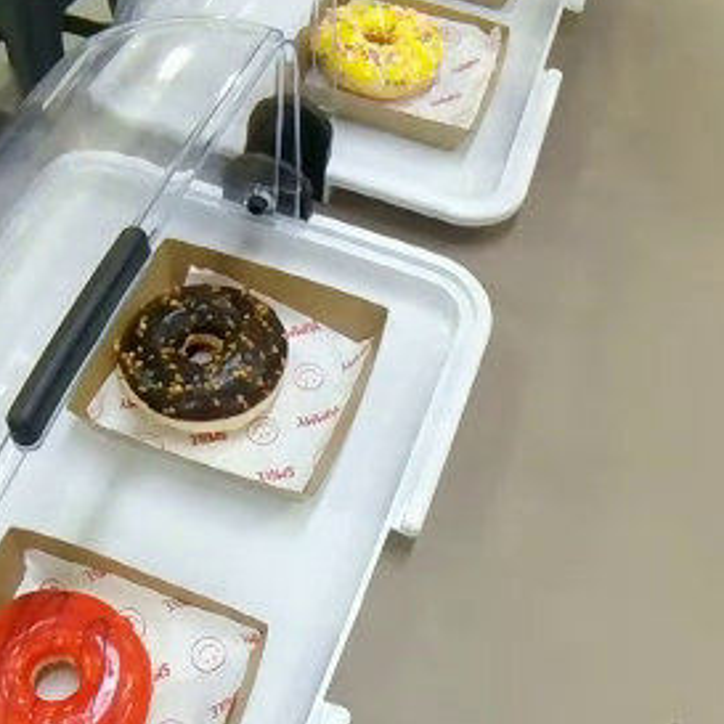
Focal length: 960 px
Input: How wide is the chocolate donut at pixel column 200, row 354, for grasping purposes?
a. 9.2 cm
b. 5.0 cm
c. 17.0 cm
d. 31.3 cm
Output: a.
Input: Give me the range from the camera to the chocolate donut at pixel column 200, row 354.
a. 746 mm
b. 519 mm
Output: b.
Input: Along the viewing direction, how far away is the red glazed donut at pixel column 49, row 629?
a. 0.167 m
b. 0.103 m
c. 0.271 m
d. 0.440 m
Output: d.
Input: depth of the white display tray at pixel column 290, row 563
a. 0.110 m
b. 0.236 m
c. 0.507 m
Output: c.
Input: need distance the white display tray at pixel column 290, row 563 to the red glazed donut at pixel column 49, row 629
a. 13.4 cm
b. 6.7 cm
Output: a.
